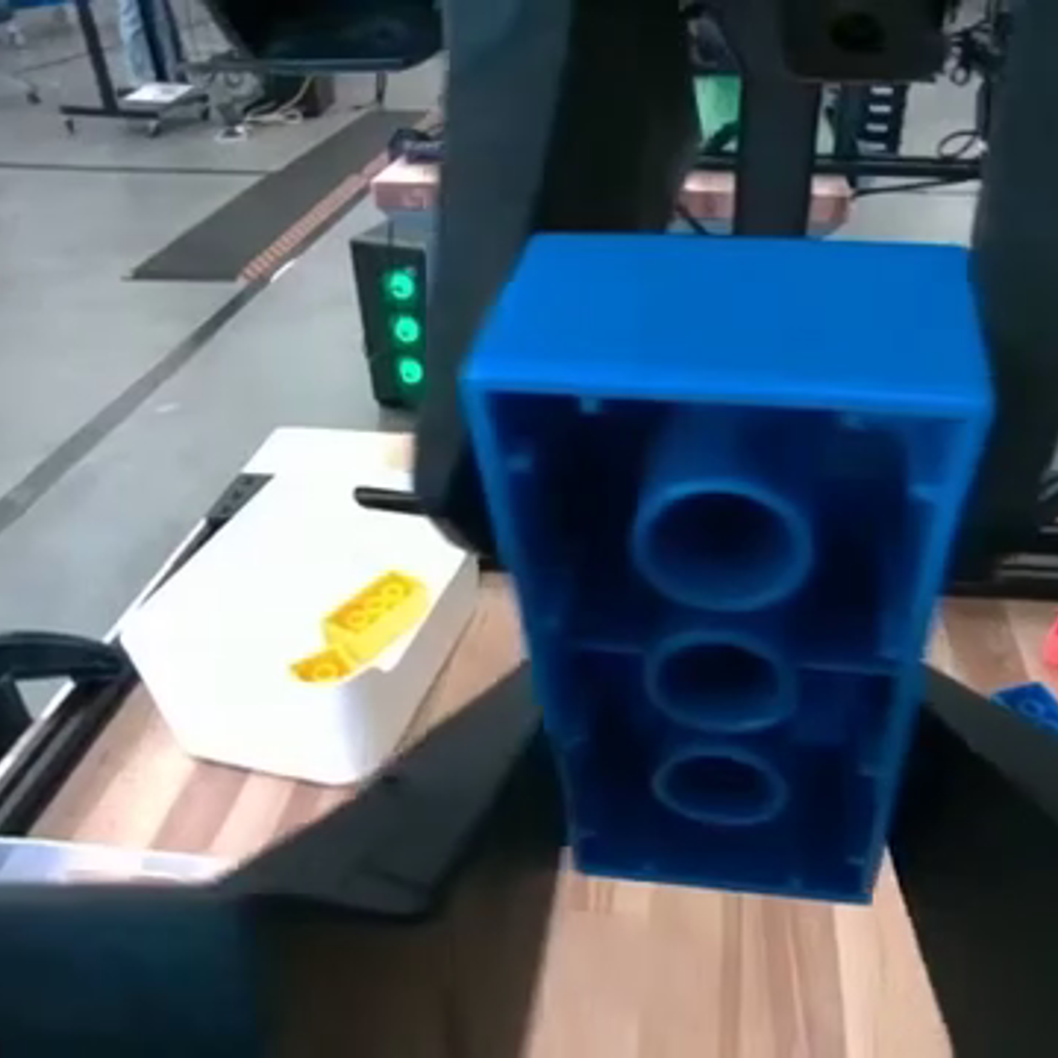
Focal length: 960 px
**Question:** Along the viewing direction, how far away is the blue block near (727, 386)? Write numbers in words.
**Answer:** six centimetres

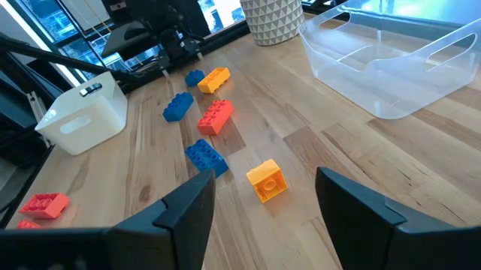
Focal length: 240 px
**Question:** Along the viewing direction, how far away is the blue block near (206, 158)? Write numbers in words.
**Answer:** thirty-one centimetres

